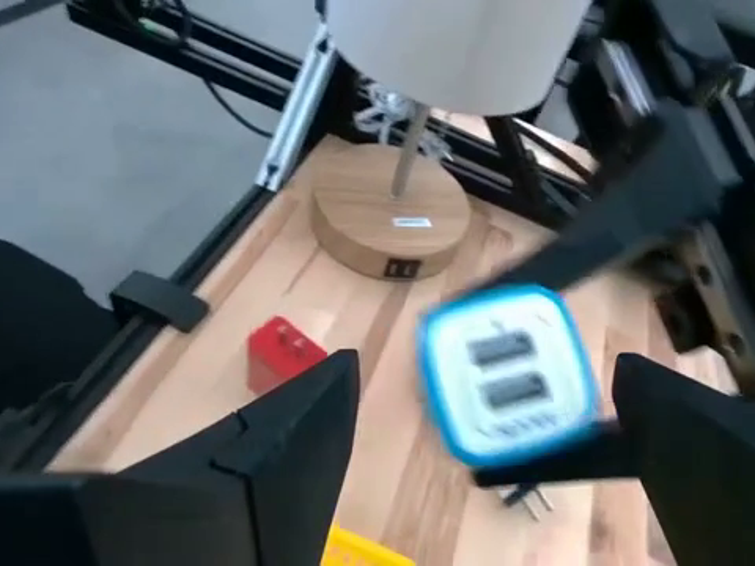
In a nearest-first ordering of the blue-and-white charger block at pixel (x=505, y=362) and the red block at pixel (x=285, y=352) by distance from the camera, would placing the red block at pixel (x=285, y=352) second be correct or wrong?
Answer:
correct
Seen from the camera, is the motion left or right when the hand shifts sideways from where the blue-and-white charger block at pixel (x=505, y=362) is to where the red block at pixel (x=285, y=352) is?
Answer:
left
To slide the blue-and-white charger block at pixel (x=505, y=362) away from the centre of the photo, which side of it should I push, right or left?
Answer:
left
